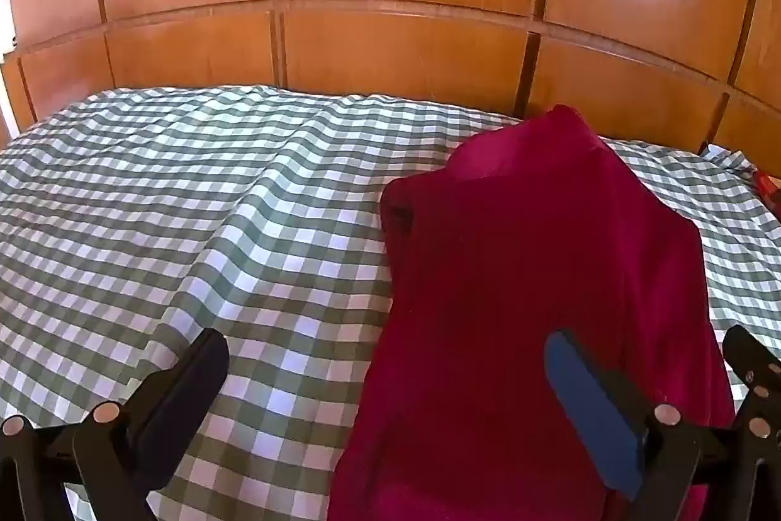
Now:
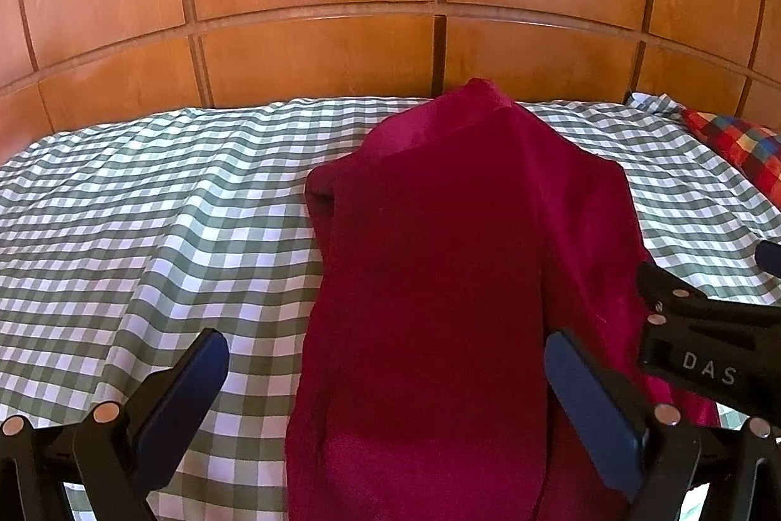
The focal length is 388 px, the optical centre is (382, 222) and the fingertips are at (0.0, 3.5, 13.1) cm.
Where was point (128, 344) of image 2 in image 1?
[170, 342]
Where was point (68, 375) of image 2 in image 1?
[96, 357]
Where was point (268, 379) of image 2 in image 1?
[318, 404]
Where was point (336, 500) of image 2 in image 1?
out of view
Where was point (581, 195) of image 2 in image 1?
[657, 253]
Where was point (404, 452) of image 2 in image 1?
[457, 508]
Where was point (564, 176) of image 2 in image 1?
[642, 230]
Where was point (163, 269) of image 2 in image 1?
[217, 263]
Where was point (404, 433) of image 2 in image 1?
[460, 489]
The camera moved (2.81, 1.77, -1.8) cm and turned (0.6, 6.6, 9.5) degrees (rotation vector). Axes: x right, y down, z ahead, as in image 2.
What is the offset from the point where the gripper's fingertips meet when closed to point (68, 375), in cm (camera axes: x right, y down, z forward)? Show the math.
In image 1: (96, 357)
Lens distortion: large, but it mostly cancels out here
Without the rotation = (96, 357) rotated by (-0.6, -6.6, -9.5) degrees = (49, 429)
Shift in y = 429 - 375 = 54 px
Pixels from centre = 429 - 222 = 207 px
Depth = (focal length * move down - pixels from centre * move ahead) / shift = (388 * 1.77 - 207 * (-1.8)) / 54 = (686.76 - (-372.6)) / 54 = 1059.36 / 54 = 19.6 cm
Right of the camera ~ -23.0 cm
Down from the camera ~ 11.2 cm
Offset = (right, down, depth) - fingertips = (-23.0, 11.2, 19.6) - (0.0, 3.5, 13.1) = (-23.0, 7.7, 6.5) cm
If I closed now, would that point be between the fingertips? no
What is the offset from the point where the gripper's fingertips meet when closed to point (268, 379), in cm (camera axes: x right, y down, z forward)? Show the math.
In image 1: (318, 404)
Lens distortion: large, but it mostly cancels out here
Without the rotation = (318, 404) rotated by (-0.6, -6.6, -9.5) degrees = (303, 425)
Shift in y = 425 - 379 = 46 px
Pixels from centre = 425 - 222 = 203 px
Depth = (focal length * move down - pixels from centre * move ahead) / shift = (388 * 1.77 - 203 * (-1.8)) / 46 = (686.76 - (-365.4)) / 46 = 1052.16 / 46 = 22.9 cm
Right of the camera ~ -7.4 cm
Down from the camera ~ 10.1 cm
Offset = (right, down, depth) - fingertips = (-7.4, 10.1, 22.9) - (0.0, 3.5, 13.1) = (-7.4, 6.6, 9.8) cm
If I closed now, would that point be between the fingertips? no
